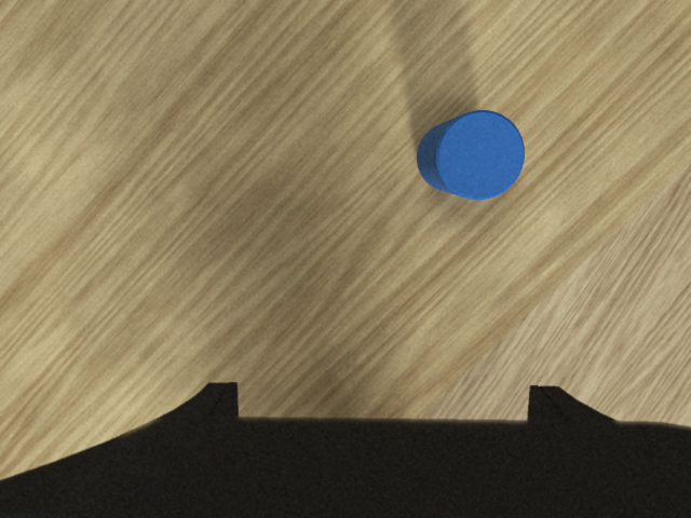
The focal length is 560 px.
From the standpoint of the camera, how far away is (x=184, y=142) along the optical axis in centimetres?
25.3

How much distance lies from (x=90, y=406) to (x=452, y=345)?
0.594 feet

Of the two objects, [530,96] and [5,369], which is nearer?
[530,96]

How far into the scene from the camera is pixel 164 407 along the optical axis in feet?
0.902

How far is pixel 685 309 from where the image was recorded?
26.6 centimetres

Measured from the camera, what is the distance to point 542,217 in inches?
10.16

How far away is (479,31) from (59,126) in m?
0.193

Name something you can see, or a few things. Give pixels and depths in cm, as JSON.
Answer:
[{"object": "cylinder", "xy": [472, 154], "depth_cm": 19.5}]

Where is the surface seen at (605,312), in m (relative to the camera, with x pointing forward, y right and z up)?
(0.266, 0.124, -0.026)

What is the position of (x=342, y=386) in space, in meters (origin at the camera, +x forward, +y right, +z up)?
(0.273, -0.001, -0.063)

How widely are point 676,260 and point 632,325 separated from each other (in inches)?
1.43

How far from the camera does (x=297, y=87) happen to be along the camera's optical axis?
0.249m

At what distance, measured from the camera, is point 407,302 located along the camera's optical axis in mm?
265

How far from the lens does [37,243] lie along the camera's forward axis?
0.261 metres

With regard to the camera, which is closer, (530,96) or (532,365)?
(530,96)

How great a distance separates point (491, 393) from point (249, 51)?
197 mm

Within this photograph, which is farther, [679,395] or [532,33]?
[679,395]

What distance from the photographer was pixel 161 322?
0.267 meters
